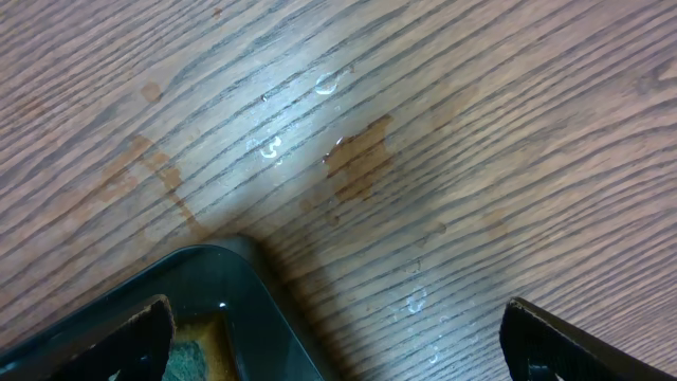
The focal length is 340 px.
Query: State whether the brown stain located at (361,151) appears left or right of the gripper.
Result: right
Query: quick one: wrist camera frame, up or down for the fingers to point at the brown stain located at (361,151)
Result: up
Query: how far away is the brown stain located at (361,151) from the camera in this shot
[m]
Result: approx. 0.172 meters
